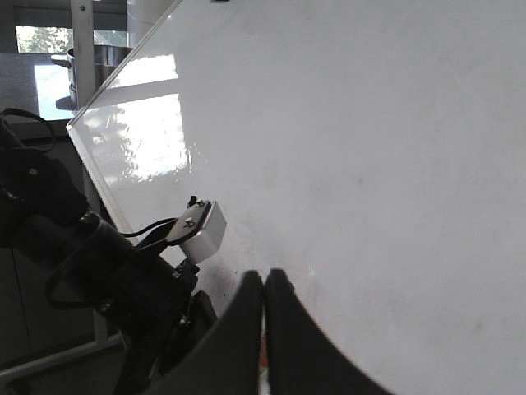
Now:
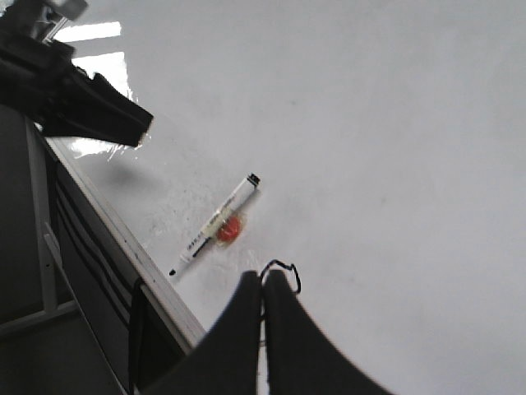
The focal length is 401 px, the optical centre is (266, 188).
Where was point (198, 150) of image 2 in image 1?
[252, 224]
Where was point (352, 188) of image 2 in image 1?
[438, 303]
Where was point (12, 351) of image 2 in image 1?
[64, 381]
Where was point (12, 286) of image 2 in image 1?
[66, 318]
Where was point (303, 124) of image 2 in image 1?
[374, 210]
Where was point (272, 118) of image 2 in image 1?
[336, 198]
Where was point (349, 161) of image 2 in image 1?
[433, 267]
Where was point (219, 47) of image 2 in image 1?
[277, 107]
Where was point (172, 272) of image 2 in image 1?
hidden
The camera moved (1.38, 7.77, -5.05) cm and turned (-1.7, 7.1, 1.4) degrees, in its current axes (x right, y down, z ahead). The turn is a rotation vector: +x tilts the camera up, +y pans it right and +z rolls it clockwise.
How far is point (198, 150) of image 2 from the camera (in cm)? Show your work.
Match in image 1: (252, 224)
Lens distortion: small
Corrected for the turn = (252, 224) rotated by (1.7, -7.1, -1.4) degrees = (203, 213)
Parallax in y = 213 - 150 = 63 px
Pixels from centre = 213 - 188 = 25 px
Depth = (focal length × move down - pixels from centre × move ahead) / parallax = (401 × 7.77 - 25 × (-5.05)) / 63 = (3115.77 - (-126.25)) / 63 = 3242.02 / 63 = 51.5 cm
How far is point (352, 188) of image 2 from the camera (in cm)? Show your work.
Match in image 1: (438, 303)
Lens distortion: small
Corrected for the turn = (438, 303) rotated by (1.7, -7.1, -1.4) degrees = (383, 282)
Parallax in y = 282 - 188 = 94 px
Pixels from centre = 282 - 188 = 94 px
Depth = (focal length × move down - pixels from centre × move ahead) / parallax = (401 × 7.77 - 94 × (-5.05)) / 94 = (3115.77 - (-474.7)) / 94 = 3590.47 / 94 = 38.2 cm
